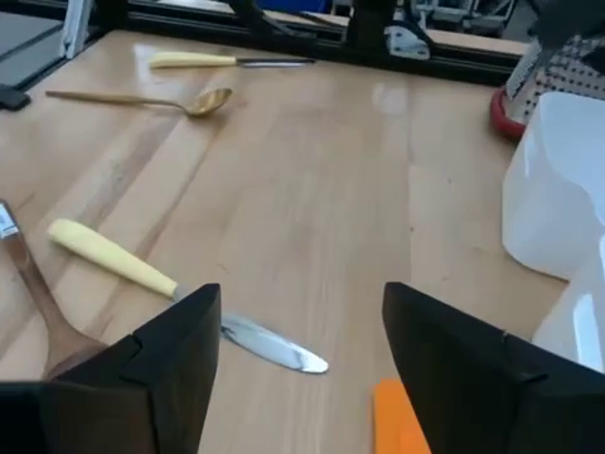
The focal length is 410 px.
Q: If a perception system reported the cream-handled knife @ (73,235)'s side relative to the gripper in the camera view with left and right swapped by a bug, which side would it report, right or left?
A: right
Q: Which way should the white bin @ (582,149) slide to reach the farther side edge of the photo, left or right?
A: left
